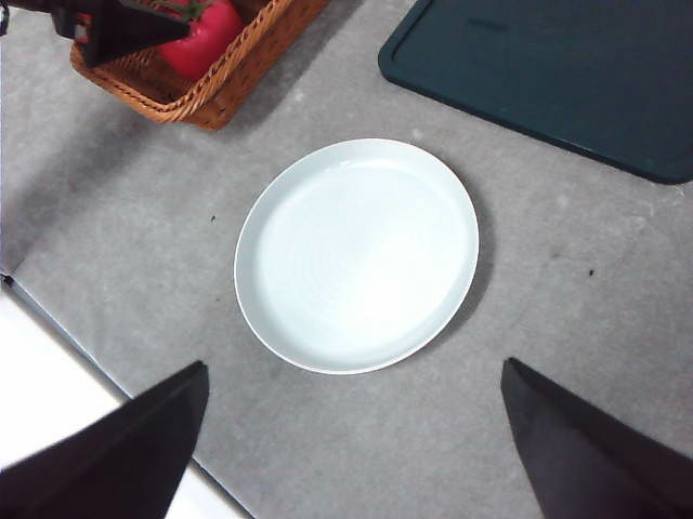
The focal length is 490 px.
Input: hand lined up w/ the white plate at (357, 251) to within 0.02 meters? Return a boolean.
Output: False
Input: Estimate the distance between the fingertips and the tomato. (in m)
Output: About 0.422 meters
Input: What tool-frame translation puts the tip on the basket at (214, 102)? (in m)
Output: Left by 0.124 meters, up by 0.044 meters, forward by 0.351 meters
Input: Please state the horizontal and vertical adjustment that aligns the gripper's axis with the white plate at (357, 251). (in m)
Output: Right by 0.002 meters, down by 0.057 meters
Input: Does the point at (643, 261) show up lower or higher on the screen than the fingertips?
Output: Higher
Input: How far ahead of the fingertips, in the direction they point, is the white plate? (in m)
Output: About 0.243 meters
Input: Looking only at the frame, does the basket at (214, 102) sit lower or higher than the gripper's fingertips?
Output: Higher
